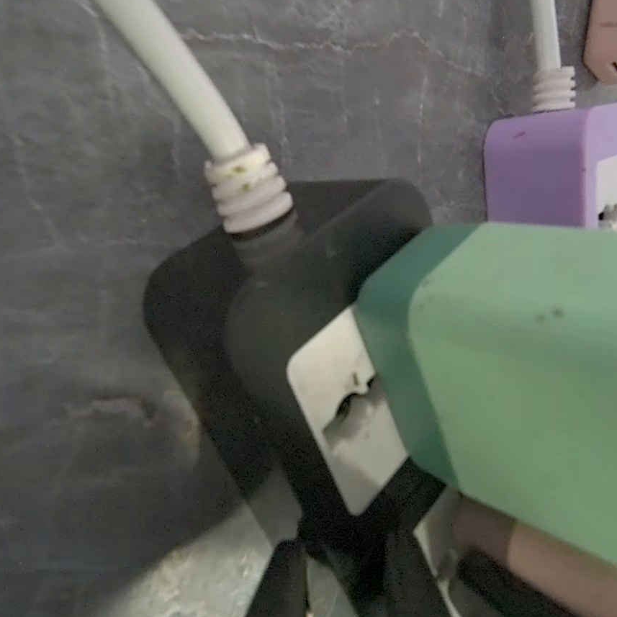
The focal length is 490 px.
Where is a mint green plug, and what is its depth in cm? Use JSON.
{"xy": [543, 340], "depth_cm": 5.7}
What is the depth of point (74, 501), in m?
0.087
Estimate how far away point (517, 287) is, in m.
0.064
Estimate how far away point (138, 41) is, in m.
0.078
